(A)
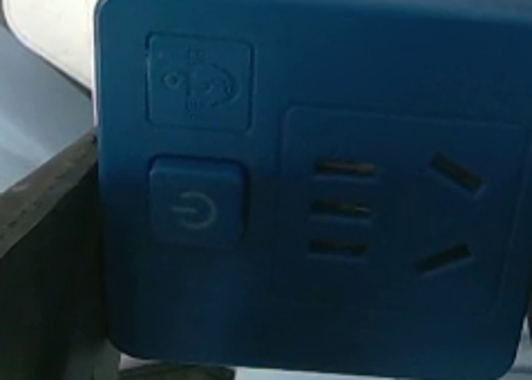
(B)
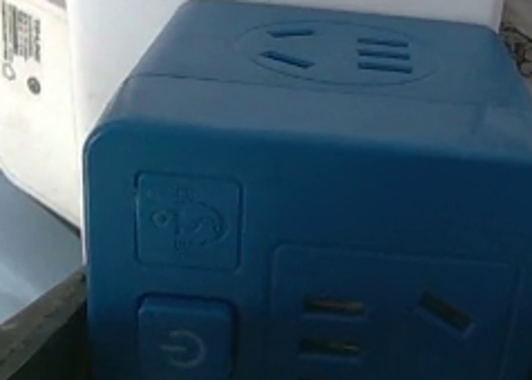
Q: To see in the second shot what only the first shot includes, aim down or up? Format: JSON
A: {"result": "down"}
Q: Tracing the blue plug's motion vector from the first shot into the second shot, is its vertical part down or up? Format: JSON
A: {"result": "down"}
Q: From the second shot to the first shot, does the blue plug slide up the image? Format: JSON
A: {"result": "yes"}
